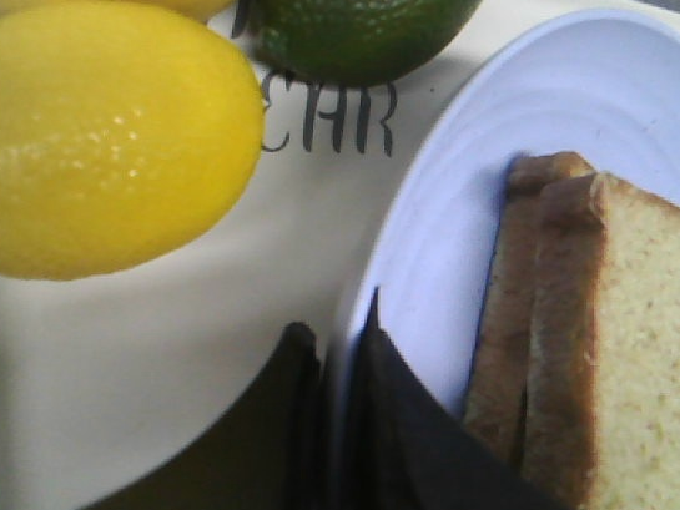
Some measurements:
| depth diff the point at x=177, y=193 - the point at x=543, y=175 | -5 cm |
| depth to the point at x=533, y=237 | 18 cm |
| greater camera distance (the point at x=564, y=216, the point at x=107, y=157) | the point at x=564, y=216 |
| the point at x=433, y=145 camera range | 13 cm |
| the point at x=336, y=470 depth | 11 cm |
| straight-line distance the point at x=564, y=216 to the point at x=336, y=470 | 10 cm |
